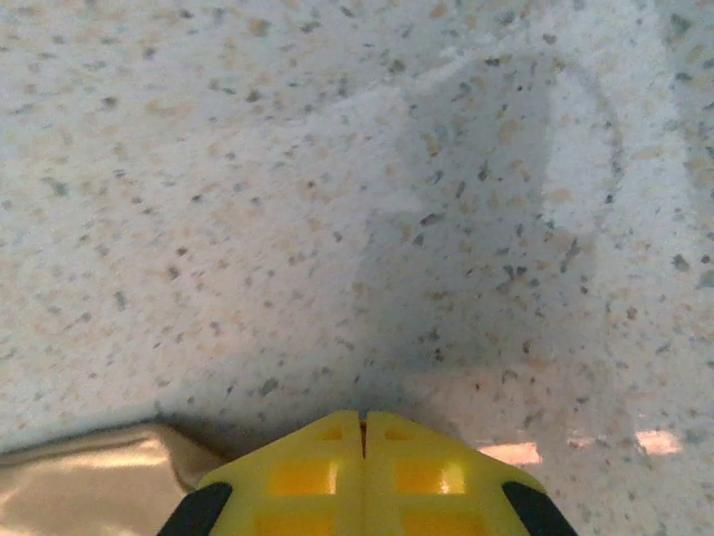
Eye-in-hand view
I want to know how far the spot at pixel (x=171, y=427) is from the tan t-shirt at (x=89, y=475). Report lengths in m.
The segment joining the spot at pixel (x=171, y=427) and the tan t-shirt at (x=89, y=475) has a length of 0.040 m.
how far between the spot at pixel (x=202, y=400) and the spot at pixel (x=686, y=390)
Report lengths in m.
The distance separating the spot at pixel (x=202, y=400) and the spot at pixel (x=686, y=390) is roughly 0.118 m.
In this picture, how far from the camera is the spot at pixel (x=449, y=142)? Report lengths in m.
From the lens, the spot at pixel (x=449, y=142) is about 0.086 m away.
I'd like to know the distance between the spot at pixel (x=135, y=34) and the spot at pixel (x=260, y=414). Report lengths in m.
The direct distance between the spot at pixel (x=135, y=34) and the spot at pixel (x=260, y=414) works out to 0.097 m.
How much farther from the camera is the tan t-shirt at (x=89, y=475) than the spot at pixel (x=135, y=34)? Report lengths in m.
The extra depth of the tan t-shirt at (x=89, y=475) over the spot at pixel (x=135, y=34) is 0.047 m.
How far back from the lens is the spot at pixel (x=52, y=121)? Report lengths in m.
Looking through the camera, the spot at pixel (x=52, y=121) is about 0.106 m away.
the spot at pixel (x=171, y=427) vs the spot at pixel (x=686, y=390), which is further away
Comparing the spot at pixel (x=686, y=390) and the spot at pixel (x=171, y=427), the more distant object is the spot at pixel (x=171, y=427).
